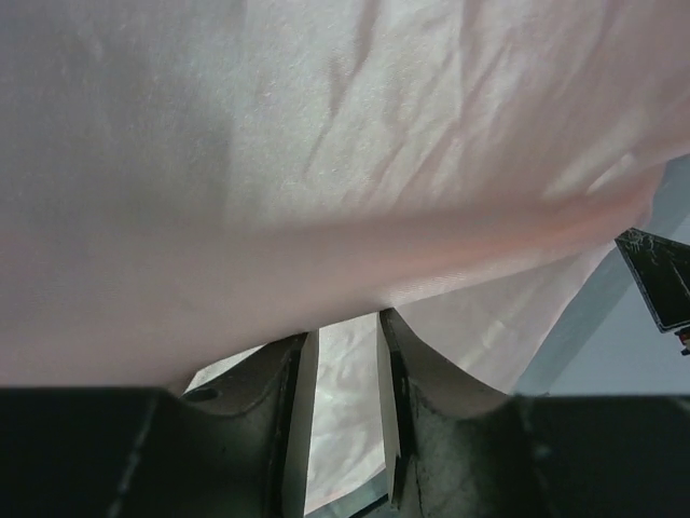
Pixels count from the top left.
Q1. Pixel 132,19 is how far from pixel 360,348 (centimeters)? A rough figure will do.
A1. Best guess: 17 centimeters.

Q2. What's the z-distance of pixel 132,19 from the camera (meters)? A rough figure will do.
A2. It's roughly 0.08 meters from the lens.

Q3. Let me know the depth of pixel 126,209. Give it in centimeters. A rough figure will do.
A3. Roughly 10 centimeters from the viewpoint.

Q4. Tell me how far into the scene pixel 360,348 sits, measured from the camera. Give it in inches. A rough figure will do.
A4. Maybe 8 inches.

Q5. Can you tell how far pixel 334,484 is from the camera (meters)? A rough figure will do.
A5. Its depth is about 0.31 meters.

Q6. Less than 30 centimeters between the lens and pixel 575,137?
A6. Yep

